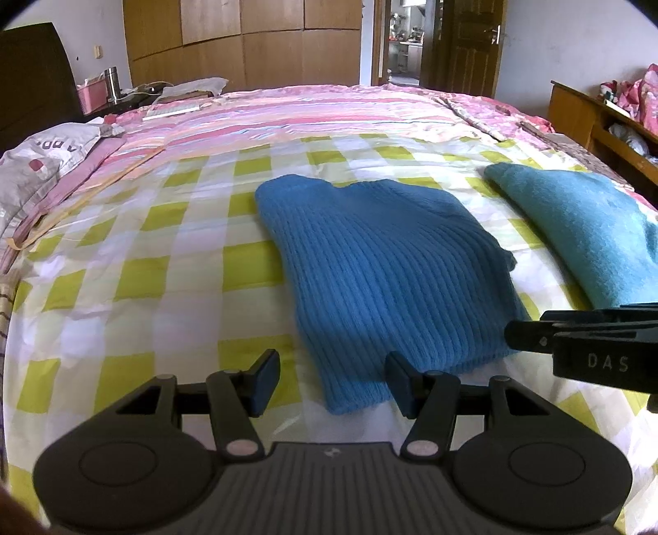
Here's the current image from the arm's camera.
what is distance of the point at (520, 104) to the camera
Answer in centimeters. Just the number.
174.4

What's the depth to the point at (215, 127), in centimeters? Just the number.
65.5

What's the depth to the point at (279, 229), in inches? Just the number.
10.1

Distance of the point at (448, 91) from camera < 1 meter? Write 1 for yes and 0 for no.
0

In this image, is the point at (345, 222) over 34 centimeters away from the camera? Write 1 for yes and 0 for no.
0

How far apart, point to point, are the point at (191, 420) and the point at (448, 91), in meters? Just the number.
3.395

